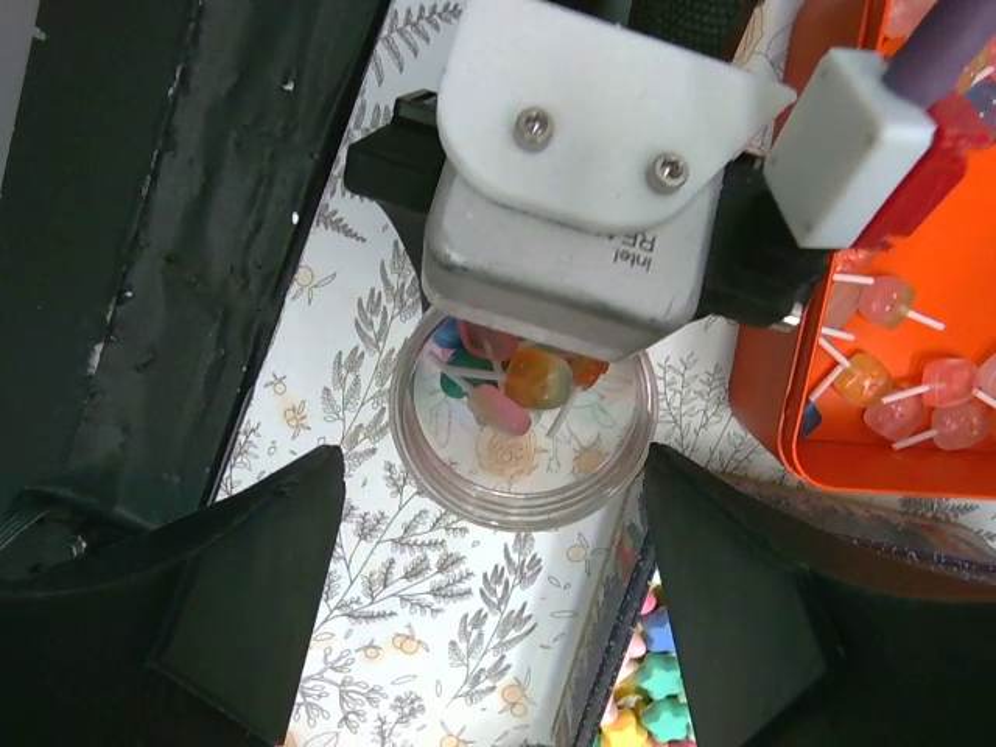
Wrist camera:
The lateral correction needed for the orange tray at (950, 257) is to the right.
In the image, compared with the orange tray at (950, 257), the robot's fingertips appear lower.
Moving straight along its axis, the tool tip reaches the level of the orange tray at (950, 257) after 0.12 metres.
